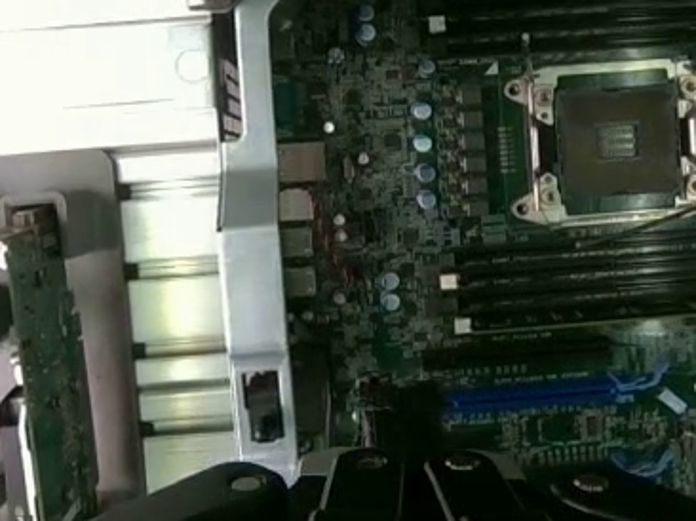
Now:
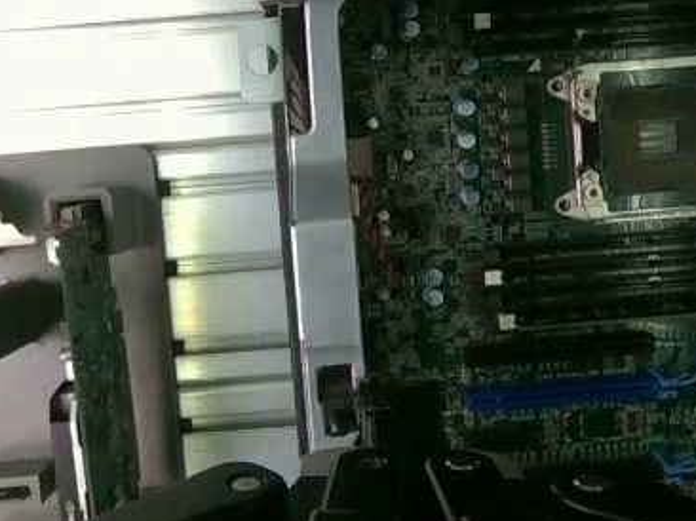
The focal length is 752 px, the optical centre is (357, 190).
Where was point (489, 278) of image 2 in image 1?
[445, 282]
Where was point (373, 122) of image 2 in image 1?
[329, 126]
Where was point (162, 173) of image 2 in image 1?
[122, 177]
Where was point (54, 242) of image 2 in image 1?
[2, 247]
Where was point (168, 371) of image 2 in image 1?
[128, 374]
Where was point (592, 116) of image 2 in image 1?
[549, 120]
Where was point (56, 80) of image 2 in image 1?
[15, 84]
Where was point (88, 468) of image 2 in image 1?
[37, 473]
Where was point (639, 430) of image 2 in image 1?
[598, 434]
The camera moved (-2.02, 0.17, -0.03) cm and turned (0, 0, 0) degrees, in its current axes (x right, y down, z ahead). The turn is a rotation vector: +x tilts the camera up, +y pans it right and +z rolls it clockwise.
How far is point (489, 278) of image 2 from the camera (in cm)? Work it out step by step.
Match in image 1: (445, 282)
Lens distortion: small
Without the rotation = (445, 282) rotated by (0, 0, 0) degrees = (445, 282)
Parallax in x = 445 - 489 = -44 px
Pixels from centre = 445 - 357 = 88 px
Depth = (focal length * move right - pixels from centre * move ahead) / parallax = (752 * (-2.02) - 88 * (-0.03)) / (-44) = (-1519.04 - (-2.64)) / (-44) = -1516.4 / (-44) = 34.5 cm
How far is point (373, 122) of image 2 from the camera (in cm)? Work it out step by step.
Match in image 1: (329, 126)
Lens distortion: small
Without the rotation = (329, 126) rotated by (0, 0, 0) degrees = (329, 126)
Parallax in x = 329 - 373 = -44 px
Pixels from centre = 329 - 357 = -28 px
Depth = (focal length * move right - pixels from centre * move ahead) / parallax = (752 * (-2.02) - (-28) * (-0.03)) / (-44) = (-1519.04 - 0.84) / (-44) = -1519.88 / (-44) = 34.5 cm
